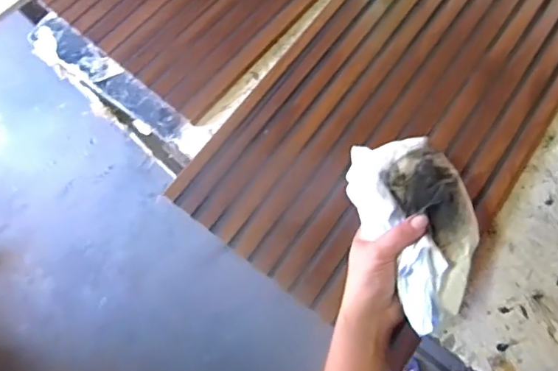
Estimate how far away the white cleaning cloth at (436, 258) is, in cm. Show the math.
Edge pixels: (363, 146), (439, 334)
True span ≈ 19.0 cm
Apparent span = sqrt((439 - 363)^2 + (334 - 146)^2) = 203 px
Focal length ≈ 470 px
Depth = focal length * true span / apparent span = 470 * 19.0 / 203 = 44.0 cm
